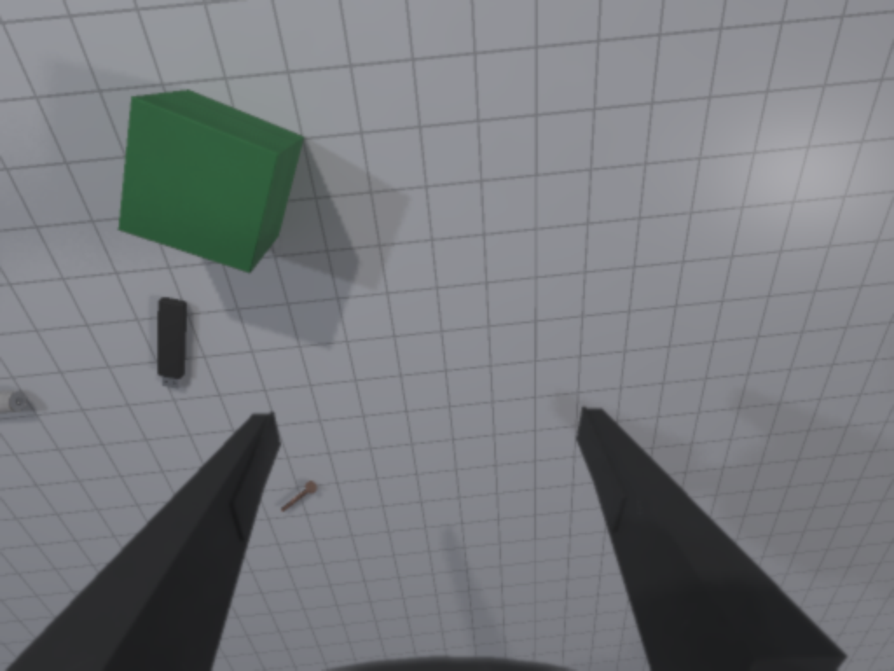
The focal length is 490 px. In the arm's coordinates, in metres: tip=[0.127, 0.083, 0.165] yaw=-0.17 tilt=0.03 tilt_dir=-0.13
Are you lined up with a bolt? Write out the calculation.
Bolt: at (309, 490)
Where the gripper would land: (422, 270)
Gap right in the picture ≈ -0.065 m
Gap up in the picture ≈ -0.127 m
Picture right, in the arm's axes = (cos(yaw), sin(yaw)) = (cos(-0.17), sin(-0.17)) = (0.986, -0.169)
Picture up, in the arm's axes = (-sin(yaw), cos(yaw)) = (0.169, 0.986)
Move = gap right × picture right + gap up × picture up = -0.065 × (0.986, -0.169) + (-0.127) × (0.169, 0.986) = (-0.086, -0.114) m
Target = tip + move = (0.127, 0.083) + (-0.086, -0.114) = (0.041, -0.031) m
Distance to move = √((-0.086)² + (-0.114)²) = 0.143 m
Lined up (within 0.02 m)? 0.143 ≥ 0.02, so no
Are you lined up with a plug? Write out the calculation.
Plug: at (171, 339)
Where the gripper would land: (422, 270)
Gap right in the picture ≈ -0.115 m
Gap up in the picture ≈ -0.029 m
Picture right, in the arm's axes = (cos(yaw), sin(yaw)) = (cos(-0.17), sin(-0.17)) = (0.986, -0.169)
Picture up, in the arm's axes = (-sin(yaw), cos(yaw)) = (0.169, 0.986)
Move = gap right × picture right + gap up × picture up = -0.115 × (0.986, -0.169) + (-0.029) × (0.169, 0.986) = (-0.118, -0.009) m
Target = tip + move = (0.127, 0.083) + (-0.118, -0.009) = (0.009, 0.074) m
Distance to move = √((-0.118)² + (-0.009)²) = 0.118 m
Lined up (within 0.02 m)? 0.118 ≥ 0.02, so no
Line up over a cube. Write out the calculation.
Cube: at (206, 177)
Where the gripper would land: (422, 270)
Gap right in the picture ≈ -0.068 m
Gap up in the picture ≈ 0.050 m
Picture right, in the arm's axes = (cos(yaw), sin(yaw)) = (cos(-0.17), sin(-0.17)) = (0.986, -0.169)
Picture up, in the arm's axes = (-sin(yaw), cos(yaw)) = (0.169, 0.986)
Move = gap right × picture right + gap up × picture up = -0.068 × (0.986, -0.169) + 0.050 × (0.169, 0.986) = (-0.059, 0.061) m
Target = tip + move = (0.127, 0.083) + (-0.059, 0.061) = (0.068, 0.144) m
Distance to move = √((-0.059)² + 0.061²) = 0.085 m
Lined up already (within 0.02 m)? 0.085 ≥ 0.02, so no
